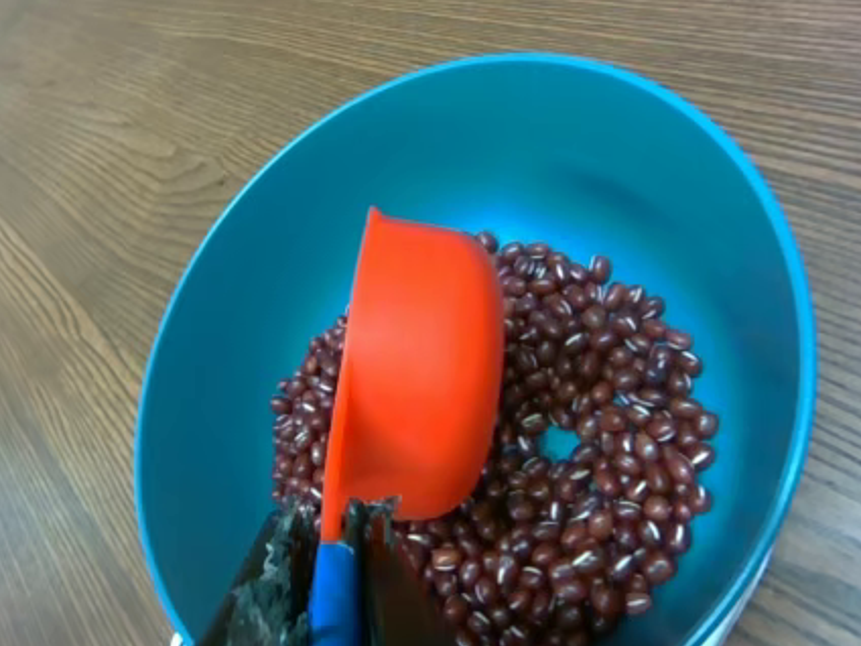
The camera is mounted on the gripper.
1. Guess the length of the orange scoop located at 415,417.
About 5.4 cm, I think.
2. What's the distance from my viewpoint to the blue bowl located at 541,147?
The camera is 18.9 cm from the blue bowl located at 541,147.
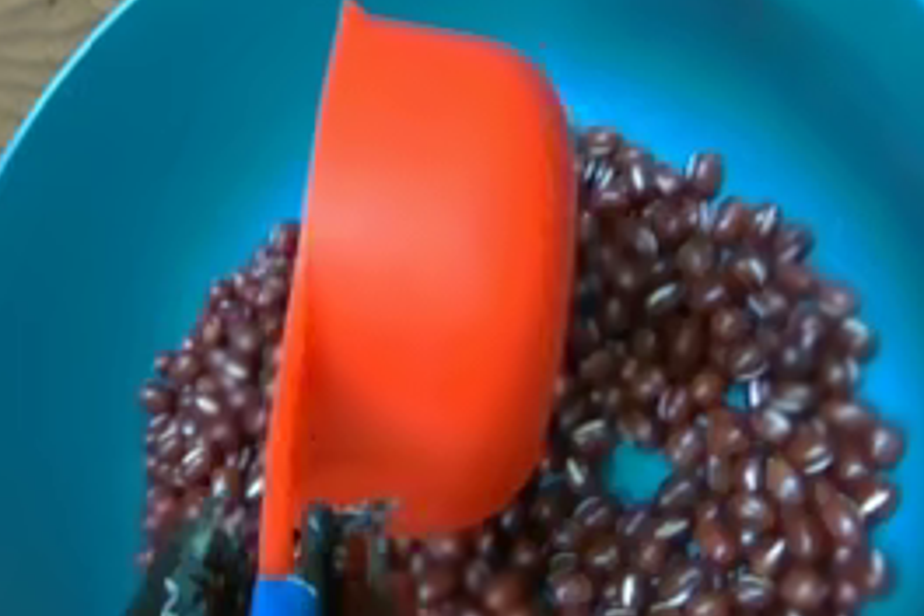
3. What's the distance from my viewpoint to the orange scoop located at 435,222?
The camera is 11.4 cm from the orange scoop located at 435,222.
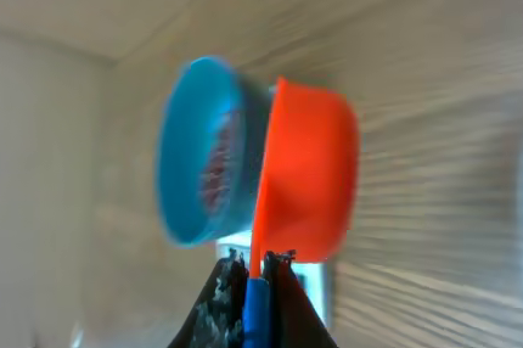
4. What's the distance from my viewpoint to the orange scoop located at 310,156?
The camera is 11.4 cm from the orange scoop located at 310,156.
